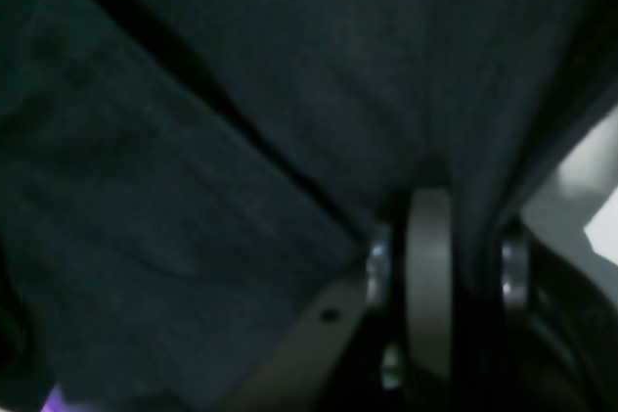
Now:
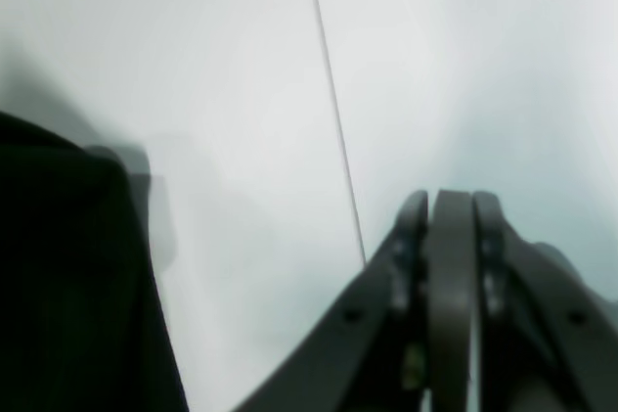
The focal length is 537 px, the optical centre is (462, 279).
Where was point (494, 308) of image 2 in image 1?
on the gripper
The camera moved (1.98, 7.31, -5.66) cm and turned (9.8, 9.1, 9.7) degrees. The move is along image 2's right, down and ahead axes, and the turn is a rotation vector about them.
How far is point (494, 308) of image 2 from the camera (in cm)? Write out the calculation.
Match in image 1: it moves with the camera, so can't triangulate
Depth ≈ 9.1 cm
